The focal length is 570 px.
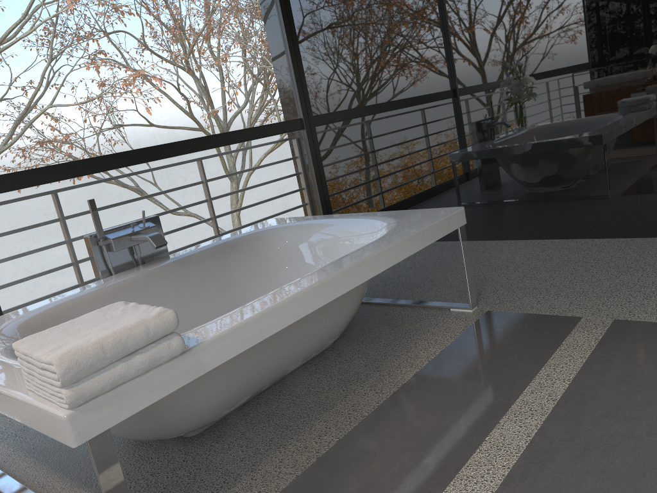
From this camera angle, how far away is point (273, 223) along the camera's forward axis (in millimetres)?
3338

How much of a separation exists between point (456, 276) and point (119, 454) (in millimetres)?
2026

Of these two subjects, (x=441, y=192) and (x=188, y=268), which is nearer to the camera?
(x=188, y=268)

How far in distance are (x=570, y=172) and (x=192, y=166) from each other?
3.43m

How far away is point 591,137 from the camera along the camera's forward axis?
334cm

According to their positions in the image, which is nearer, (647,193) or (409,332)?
(409,332)

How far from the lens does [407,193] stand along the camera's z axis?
426 cm

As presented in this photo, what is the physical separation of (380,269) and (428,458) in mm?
724

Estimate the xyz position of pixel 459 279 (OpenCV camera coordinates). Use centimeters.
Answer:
(75, 22, 325)

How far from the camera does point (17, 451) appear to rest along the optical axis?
7.41 feet

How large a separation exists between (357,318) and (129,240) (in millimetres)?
1211

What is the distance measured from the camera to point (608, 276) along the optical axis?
282 cm

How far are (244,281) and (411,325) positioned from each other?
92cm

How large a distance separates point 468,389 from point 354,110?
110 inches

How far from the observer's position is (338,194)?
469cm

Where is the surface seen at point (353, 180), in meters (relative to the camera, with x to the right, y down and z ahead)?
(0.20, -0.48, 4.55)

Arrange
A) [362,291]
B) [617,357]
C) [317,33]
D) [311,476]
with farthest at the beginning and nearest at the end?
[317,33] → [362,291] → [617,357] → [311,476]

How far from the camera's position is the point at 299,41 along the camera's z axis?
4.50 meters

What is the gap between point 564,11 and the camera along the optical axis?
324 cm

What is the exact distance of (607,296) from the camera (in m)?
2.58

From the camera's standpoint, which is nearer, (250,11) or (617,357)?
(617,357)

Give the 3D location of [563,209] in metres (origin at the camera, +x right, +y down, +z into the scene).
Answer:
(1.47, -0.20, 3.56)

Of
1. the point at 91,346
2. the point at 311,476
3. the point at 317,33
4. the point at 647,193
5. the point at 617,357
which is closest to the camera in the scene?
the point at 91,346
